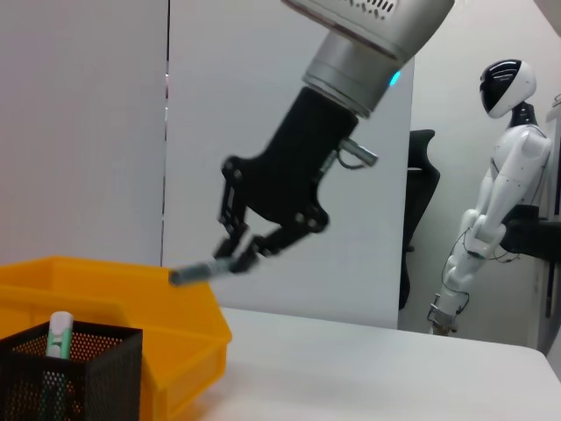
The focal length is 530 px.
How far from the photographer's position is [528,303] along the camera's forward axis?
223.3 centimetres

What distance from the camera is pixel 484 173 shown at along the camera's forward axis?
2309mm

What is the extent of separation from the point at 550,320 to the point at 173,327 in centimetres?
165.9

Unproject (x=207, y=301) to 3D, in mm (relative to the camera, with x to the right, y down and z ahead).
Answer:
(-66, 87, 524)

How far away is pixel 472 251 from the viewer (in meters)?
1.753

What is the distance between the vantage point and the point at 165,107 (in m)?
0.884

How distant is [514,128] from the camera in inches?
71.87

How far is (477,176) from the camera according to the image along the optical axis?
7.594ft

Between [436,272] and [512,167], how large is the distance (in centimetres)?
77.1

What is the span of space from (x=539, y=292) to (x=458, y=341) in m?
1.272

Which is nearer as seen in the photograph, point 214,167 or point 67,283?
point 67,283

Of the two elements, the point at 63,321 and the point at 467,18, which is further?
the point at 467,18

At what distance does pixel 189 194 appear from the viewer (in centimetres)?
88.3

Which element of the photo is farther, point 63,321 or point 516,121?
point 516,121

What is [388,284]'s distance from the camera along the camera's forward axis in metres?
0.811

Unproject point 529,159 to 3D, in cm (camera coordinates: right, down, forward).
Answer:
(80.9, -17.0, 171.5)

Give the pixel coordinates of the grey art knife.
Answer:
(196,273)

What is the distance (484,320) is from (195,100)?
1.866 metres
